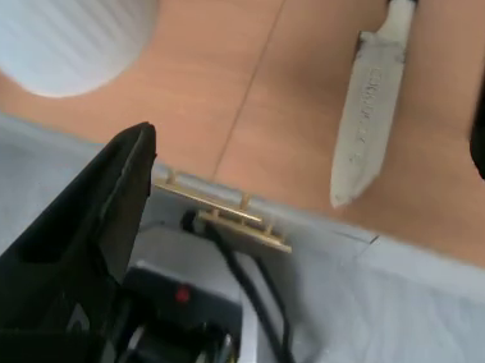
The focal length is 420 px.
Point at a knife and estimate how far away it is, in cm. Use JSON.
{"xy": [374, 84], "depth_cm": 36.6}
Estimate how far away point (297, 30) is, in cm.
40.8
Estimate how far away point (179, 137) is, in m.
0.378
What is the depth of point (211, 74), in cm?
39.7
